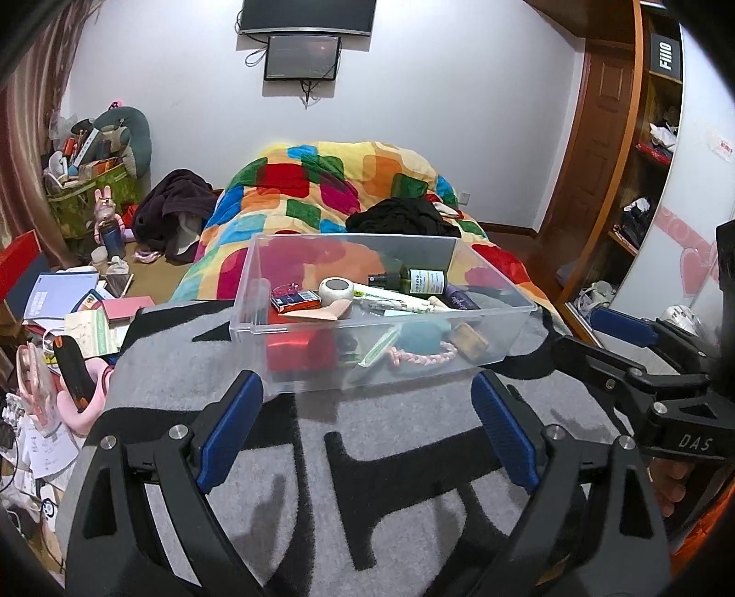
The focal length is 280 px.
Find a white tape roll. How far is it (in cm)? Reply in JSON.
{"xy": [333, 289], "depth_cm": 30.8}
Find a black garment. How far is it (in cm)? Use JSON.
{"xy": [182, 191], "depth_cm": 73.4}
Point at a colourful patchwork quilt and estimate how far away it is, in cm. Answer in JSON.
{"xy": [304, 189], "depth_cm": 76.2}
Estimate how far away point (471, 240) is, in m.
0.77
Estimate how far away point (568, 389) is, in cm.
24.1
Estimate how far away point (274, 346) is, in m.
0.17
